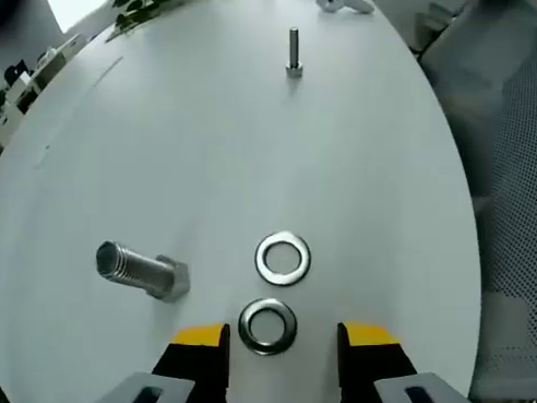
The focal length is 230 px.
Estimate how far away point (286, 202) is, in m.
0.165
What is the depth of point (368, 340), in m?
0.089
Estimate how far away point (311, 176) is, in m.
0.172
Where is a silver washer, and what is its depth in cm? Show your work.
Location: (281, 279)
Edges: (255, 258), (310, 258)
Apparent span = 310 − 255 = 55 px
Actual span ≈ 3.6 cm
Distance from the camera = focal length × actual span ÷ apparent span = 230 × 3.6 ÷ 55 = 15.1 cm
